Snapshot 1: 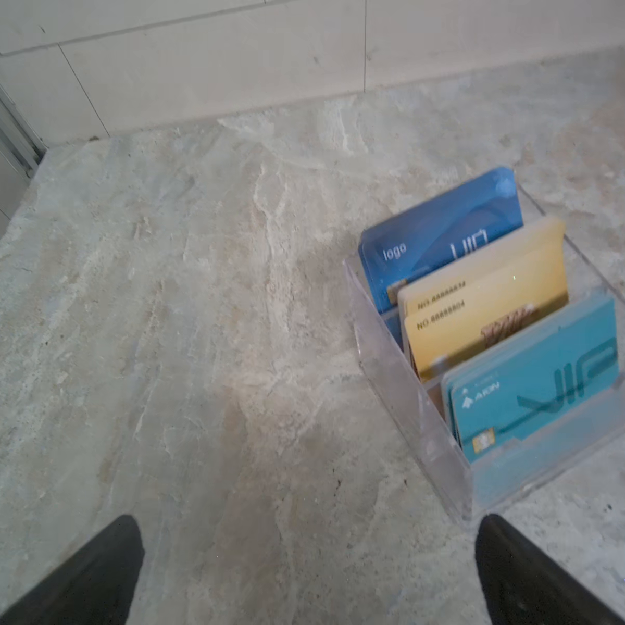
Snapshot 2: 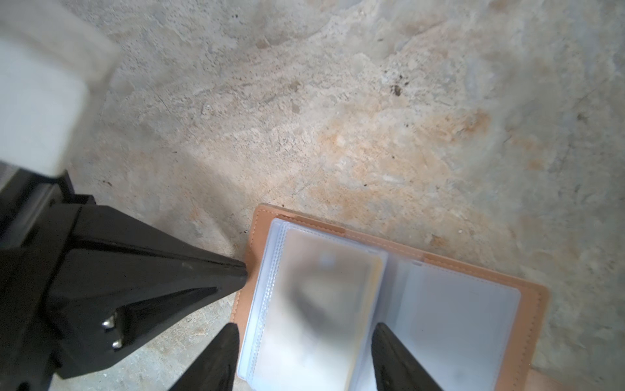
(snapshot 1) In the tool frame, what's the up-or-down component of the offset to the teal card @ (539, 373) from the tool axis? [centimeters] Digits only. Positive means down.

-0.4

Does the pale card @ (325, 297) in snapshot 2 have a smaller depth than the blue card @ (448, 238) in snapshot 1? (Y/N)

Y.

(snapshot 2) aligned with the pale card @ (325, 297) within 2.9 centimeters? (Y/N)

Y.

